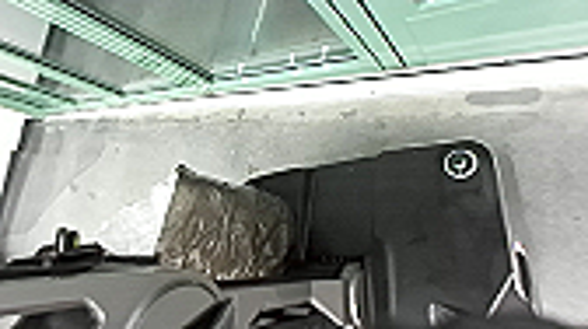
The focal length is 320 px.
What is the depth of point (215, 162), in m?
1.368
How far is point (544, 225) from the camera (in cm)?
70.3
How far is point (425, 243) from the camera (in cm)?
59.0
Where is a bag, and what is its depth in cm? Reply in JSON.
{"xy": [222, 229], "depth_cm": 59.4}
